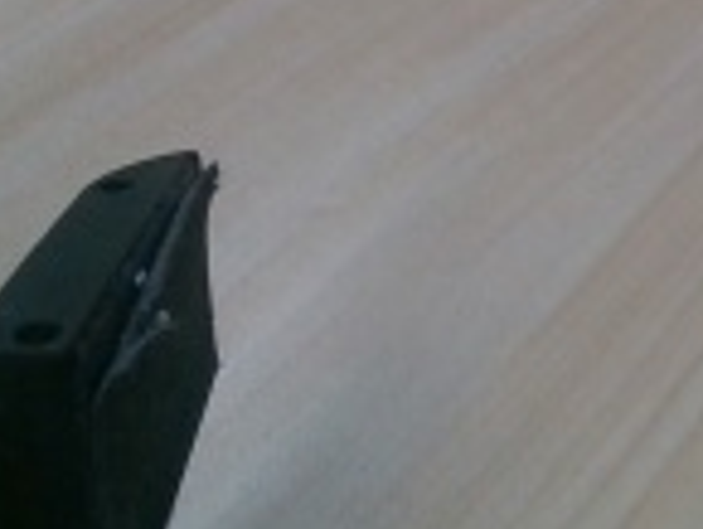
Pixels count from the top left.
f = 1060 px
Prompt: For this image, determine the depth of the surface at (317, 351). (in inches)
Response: 6.4 inches

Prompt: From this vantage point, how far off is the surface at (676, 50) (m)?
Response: 0.206 meters

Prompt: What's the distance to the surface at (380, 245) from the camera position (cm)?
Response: 17.3 centimeters

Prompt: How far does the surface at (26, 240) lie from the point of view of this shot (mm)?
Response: 164 millimeters

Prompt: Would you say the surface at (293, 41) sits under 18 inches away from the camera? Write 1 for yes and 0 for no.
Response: 1

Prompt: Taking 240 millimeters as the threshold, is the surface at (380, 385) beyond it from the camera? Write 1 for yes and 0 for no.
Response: 0

